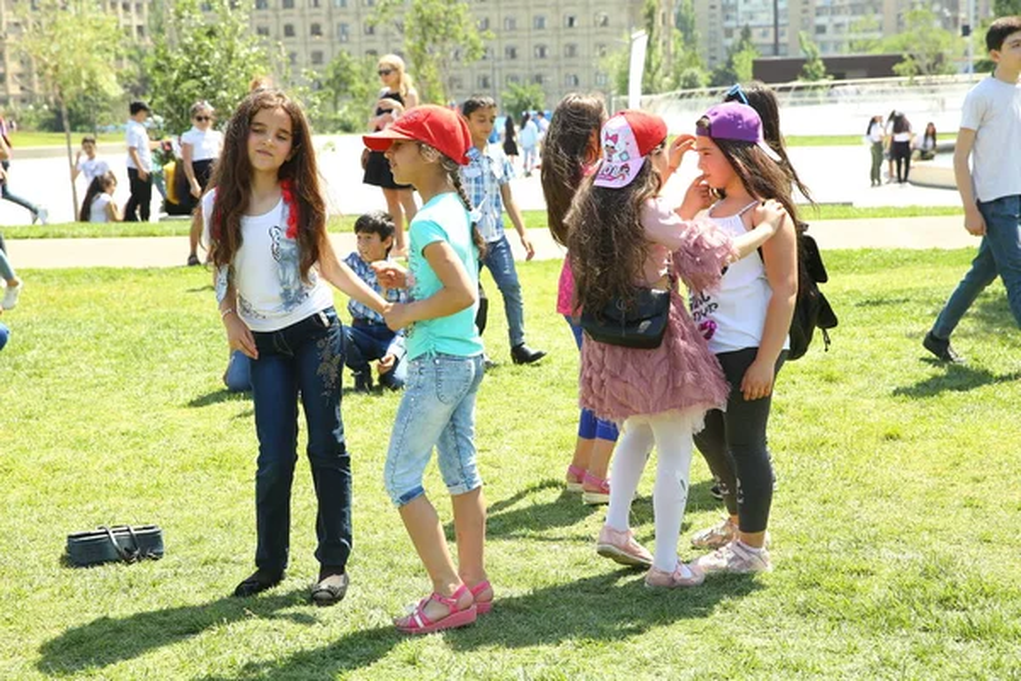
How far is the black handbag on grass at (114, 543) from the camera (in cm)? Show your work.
Opposite edges: (65, 549), (163, 540)
Real size ≈ 39.2 cm
Size in pixels = sqrt((163 - 65)^2 + (549 - 540)^2) = 98 px
Focal length ≈ 1380 px
Distance = focal length * real size / size in pixels = 1380 * 39.2 / 98 = 552.0 cm
